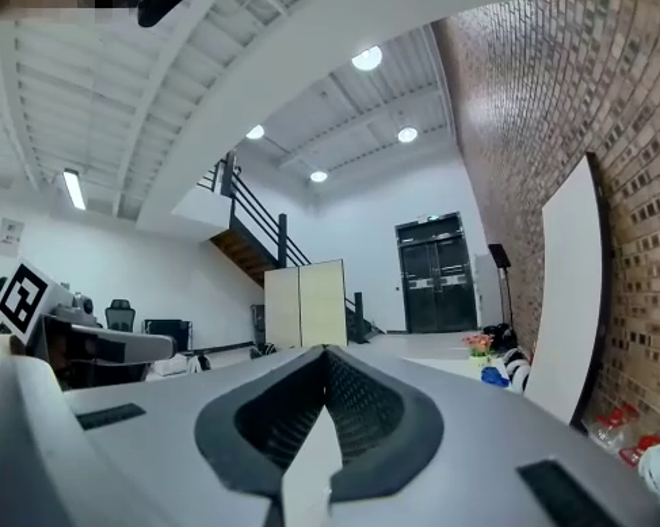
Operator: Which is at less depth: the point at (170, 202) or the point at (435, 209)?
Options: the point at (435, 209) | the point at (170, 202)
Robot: the point at (170, 202)
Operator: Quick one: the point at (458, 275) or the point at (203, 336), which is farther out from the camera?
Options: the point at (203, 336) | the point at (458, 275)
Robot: the point at (458, 275)
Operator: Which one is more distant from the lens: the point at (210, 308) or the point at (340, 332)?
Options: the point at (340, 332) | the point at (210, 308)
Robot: the point at (210, 308)
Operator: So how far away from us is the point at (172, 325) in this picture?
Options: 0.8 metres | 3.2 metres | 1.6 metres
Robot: 3.2 metres
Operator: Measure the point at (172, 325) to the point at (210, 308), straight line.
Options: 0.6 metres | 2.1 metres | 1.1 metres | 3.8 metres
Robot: 1.1 metres
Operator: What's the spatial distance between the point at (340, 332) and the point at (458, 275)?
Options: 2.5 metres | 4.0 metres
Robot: 4.0 metres
